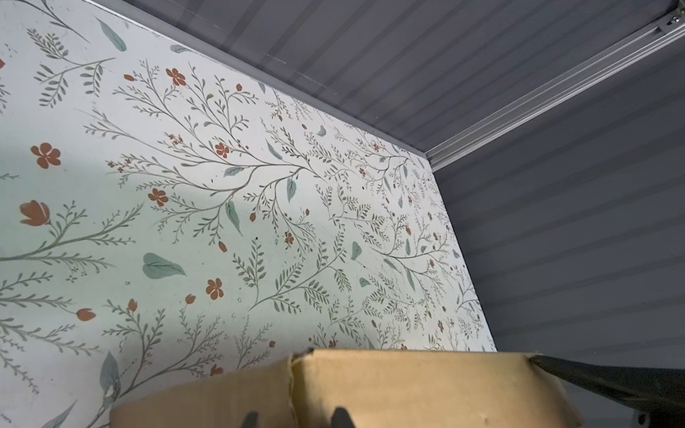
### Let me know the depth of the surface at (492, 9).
approx. 51.2 cm

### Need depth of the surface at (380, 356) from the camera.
approx. 12.7 cm

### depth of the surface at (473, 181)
approx. 83.9 cm

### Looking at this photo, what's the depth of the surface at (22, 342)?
approx. 15.4 cm

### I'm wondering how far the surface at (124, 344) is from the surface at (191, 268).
approx. 7.0 cm

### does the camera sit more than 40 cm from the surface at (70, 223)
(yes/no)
no

